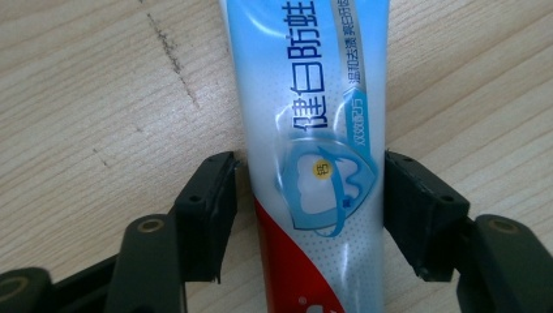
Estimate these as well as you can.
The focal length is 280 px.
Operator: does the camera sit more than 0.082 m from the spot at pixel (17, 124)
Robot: Yes
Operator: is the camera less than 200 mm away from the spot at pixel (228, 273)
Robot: Yes
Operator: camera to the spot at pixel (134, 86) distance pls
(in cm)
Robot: 10.4 cm
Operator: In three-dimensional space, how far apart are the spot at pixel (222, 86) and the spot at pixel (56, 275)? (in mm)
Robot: 100 mm
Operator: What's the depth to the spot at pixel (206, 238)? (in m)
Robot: 0.068 m
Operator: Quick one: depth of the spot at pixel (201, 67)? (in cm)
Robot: 10.3 cm
